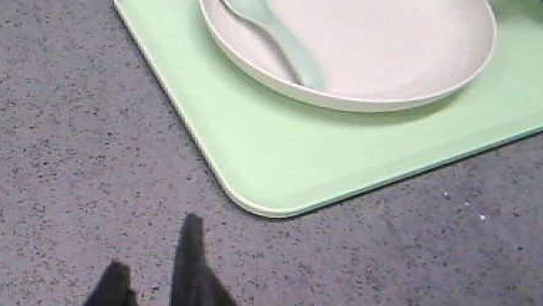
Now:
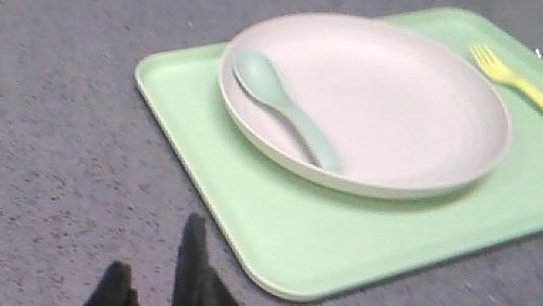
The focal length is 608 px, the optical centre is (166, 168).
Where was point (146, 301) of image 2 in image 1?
[127, 226]
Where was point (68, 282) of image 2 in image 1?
[50, 211]
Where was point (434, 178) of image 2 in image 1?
[417, 89]
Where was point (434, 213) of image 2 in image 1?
[416, 125]
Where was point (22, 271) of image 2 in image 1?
[4, 202]
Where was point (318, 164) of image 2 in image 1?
[300, 82]
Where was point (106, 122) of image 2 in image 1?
[82, 45]
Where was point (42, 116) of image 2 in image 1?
[16, 41]
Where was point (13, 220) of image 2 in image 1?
out of view
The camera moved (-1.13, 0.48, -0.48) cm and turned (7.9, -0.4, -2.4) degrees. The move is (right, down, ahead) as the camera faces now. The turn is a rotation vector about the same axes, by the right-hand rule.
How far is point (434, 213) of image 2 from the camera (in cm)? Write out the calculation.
In image 1: (416, 125)
Lens distortion: small
Without the rotation = (416, 125) rotated by (-7.9, 0.4, 2.4) degrees = (421, 220)
Shift in x = 421 - 434 = -13 px
Pixels from centre = 421 - 166 = 255 px
Depth = (focal length × move right - pixels from centre × move ahead) / shift = (608 × (-1.13) - 255 × (-0.48)) / (-13) = (-687.04 - (-122.4)) / (-13) = -564.64 / (-13) = 43.4 cm
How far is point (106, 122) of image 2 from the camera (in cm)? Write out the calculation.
In image 1: (82, 45)
Lens distortion: small
Without the rotation = (82, 45) rotated by (-7.9, 0.4, 2.4) degrees = (91, 127)
Shift in x = 91 - 106 = -15 px
Pixels from centre = 91 - 166 = -75 px
Depth = (focal length × move right - pixels from centre × move ahead) / shift = (608 × (-1.13) - (-75) × (-0.48)) / (-15) = (-687.04 - 36) / (-15) = -723.04 / (-15) = 48.2 cm
